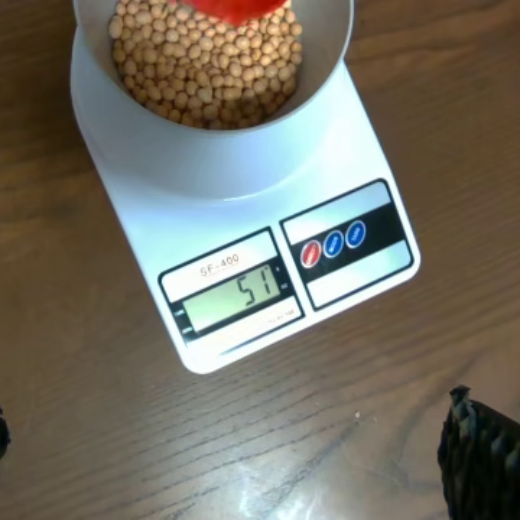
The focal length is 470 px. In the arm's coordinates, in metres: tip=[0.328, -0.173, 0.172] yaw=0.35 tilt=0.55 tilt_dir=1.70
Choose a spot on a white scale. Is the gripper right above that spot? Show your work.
White scale: at (347, 156)
Where the gripper would land: (183, 347)
Offset right in the picture ≈ 0.090 m
Offset up in the picture ≈ 0.108 m
Picture right, in the arm's axes = (cos(yaw), sin(yaw)) = (cos(0.35), sin(0.35)) = (0.939, 0.343)
Picture up, in the arm's axes = (-sin(yaw), cos(yaw)) = (-0.343, 0.939)
Move = offset right × picture right + offset up × picture up = 0.090 × (0.939, 0.343) + 0.108 × (-0.343, 0.939) = (0.047, 0.132) m
Target = tip + move = (0.328, -0.173) + (0.047, 0.132) = (0.375, -0.041) m
Distance to move = √(0.047² + 0.132²) = 0.140 m
Lined up (within 0.02 m)? 0.140 ≥ 0.02, so no
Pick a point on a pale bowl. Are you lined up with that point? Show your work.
Pale bowl: at (192, 156)
Where the gripper would land: (183, 347)
Offset right in the picture ≈ 0.001 m
Offset up in the picture ≈ 0.092 m
Picture right, in the arm's axes = (cos(yaw), sin(yaw)) = (cos(0.35), sin(0.35)) = (0.939, 0.343)
Picture up, in the arm's axes = (-sin(yaw), cos(yaw)) = (-0.343, 0.939)
Move = offset right × picture right + offset up × picture up = 0.001 × (0.939, 0.343) + 0.092 × (-0.343, 0.939) = (-0.031, 0.087) m
Target = tip + move = (0.328, -0.173) + (-0.031, 0.087) = (0.297, -0.086) m
Distance to move = √((-0.031)² + 0.087²) = 0.092 m
Lined up (within 0.02 m)? 0.092 ≥ 0.02, so no
